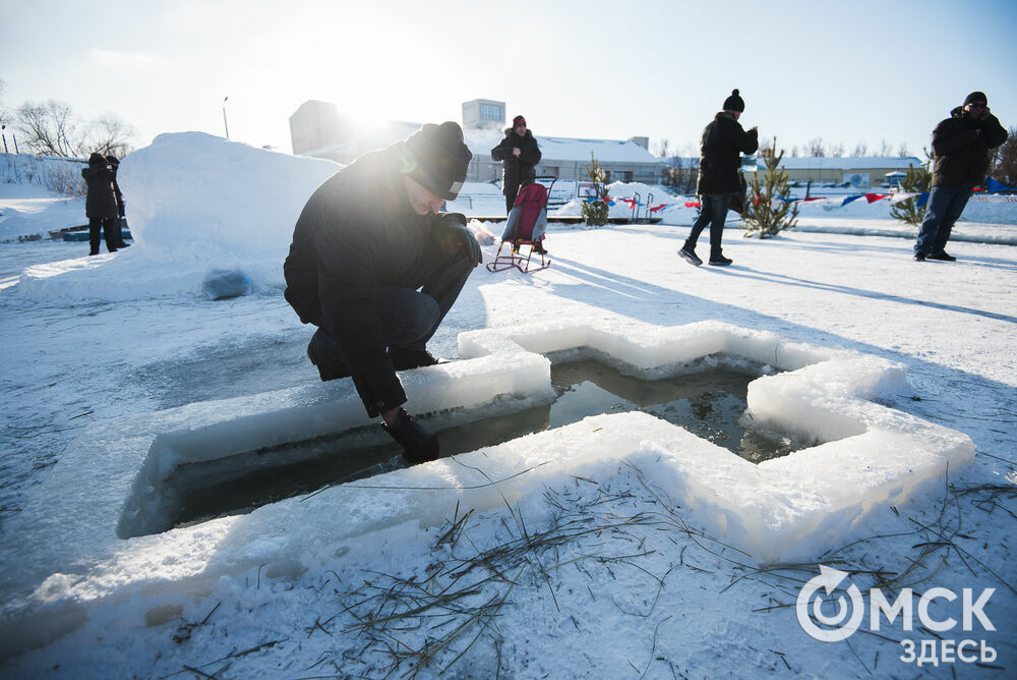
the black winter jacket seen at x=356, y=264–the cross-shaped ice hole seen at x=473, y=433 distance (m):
0.97
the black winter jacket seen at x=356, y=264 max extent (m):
0.98
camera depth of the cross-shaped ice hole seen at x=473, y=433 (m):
2.55
